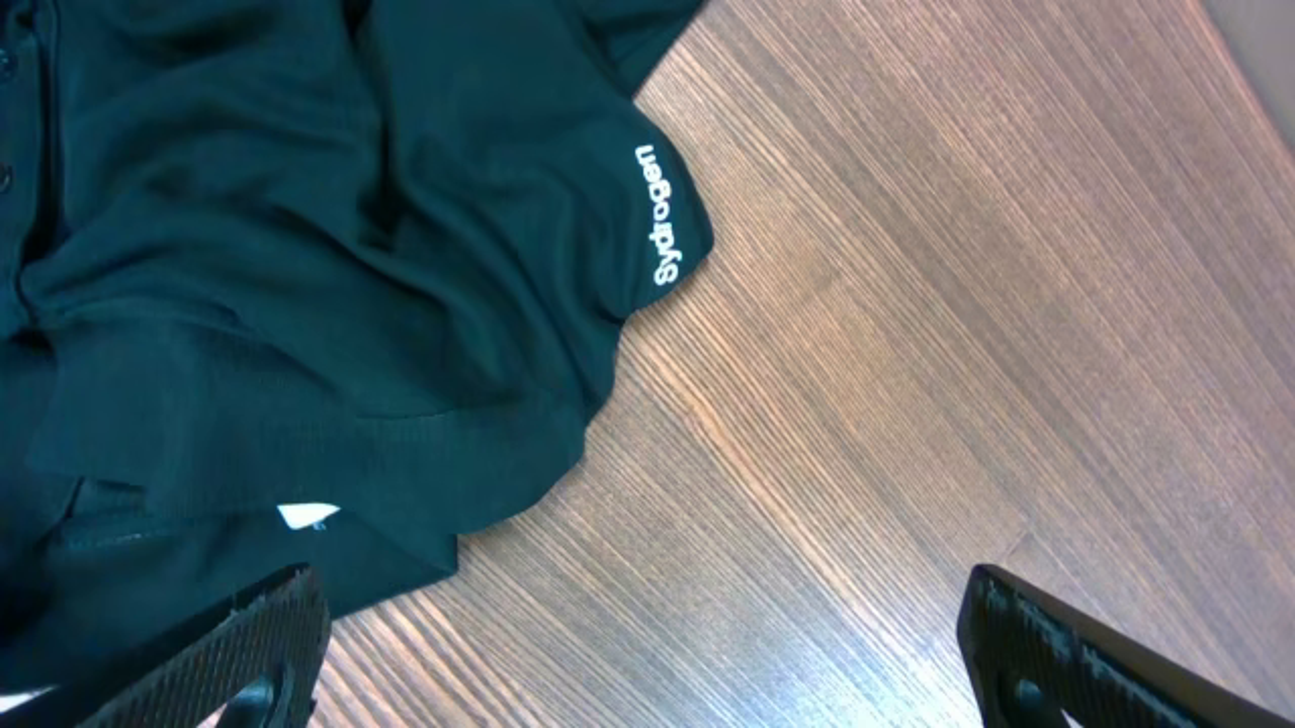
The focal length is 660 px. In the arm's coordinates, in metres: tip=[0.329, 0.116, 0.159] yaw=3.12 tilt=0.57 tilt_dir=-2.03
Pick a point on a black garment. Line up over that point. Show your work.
Black garment: at (353, 213)
Going straight down, the gripper lands at: (543, 483)
Error right in the picture: about -0.061 m
Error up in the picture: about 0.084 m
Picture right, in the arm's axes = (cos(yaw), sin(yaw)) = (cos(3.12), sin(3.12)) = (-1.000, 0.022)
Picture up, in the arm's axes = (-sin(yaw), cos(yaw)) = (-0.022, -1.000)
Move = error right * picture right + error up * picture up = -0.061 * (-1.000, 0.022) + 0.084 * (-0.022, -1.000) = (0.059, -0.085) m
Target = tip + move = (0.329, 0.116) + (0.059, -0.085) = (0.388, 0.031) m
Length of the move = sqrt(0.059^2 + (-0.085)^2) = 0.103 m
Lined up to begin with (within 0.02 m)? 0.103 >= 0.02, so no
